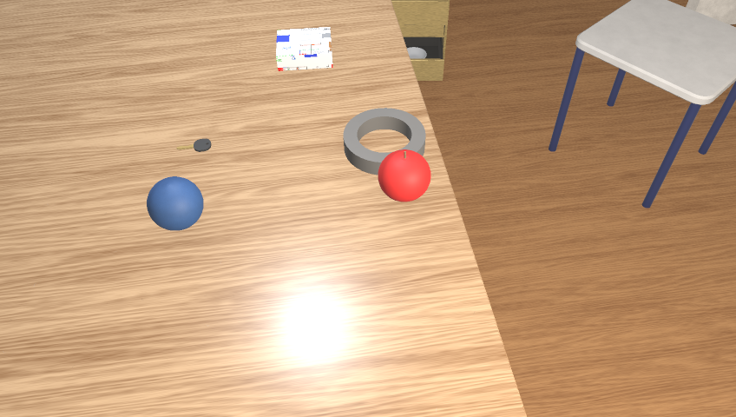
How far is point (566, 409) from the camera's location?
59.85 inches

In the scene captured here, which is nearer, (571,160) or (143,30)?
(143,30)

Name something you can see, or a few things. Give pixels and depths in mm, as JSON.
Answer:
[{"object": "ball", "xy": [174, 203], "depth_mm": 696}, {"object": "key", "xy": [198, 145], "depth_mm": 843}, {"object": "box", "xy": [304, 49], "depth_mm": 954}]

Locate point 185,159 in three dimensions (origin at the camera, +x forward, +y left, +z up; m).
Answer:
(0.829, 0.256, 0.069)

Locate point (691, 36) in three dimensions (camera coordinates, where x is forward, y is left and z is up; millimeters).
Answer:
(1827, -999, 532)

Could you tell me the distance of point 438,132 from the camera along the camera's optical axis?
2246 millimetres

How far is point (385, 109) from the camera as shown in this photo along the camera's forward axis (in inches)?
33.67

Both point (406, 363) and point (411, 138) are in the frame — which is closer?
point (406, 363)

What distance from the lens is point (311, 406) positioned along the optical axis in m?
0.587

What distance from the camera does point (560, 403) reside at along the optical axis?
5.023 feet

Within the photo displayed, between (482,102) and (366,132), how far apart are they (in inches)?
63.07

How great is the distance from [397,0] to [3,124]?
1650mm

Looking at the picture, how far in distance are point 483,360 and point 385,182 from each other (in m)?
0.245

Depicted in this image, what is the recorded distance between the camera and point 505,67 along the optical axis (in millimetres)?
2516

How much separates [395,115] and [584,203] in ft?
4.397

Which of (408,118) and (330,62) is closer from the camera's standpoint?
(408,118)

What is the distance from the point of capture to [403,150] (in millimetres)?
745

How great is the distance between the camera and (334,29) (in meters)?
1.046
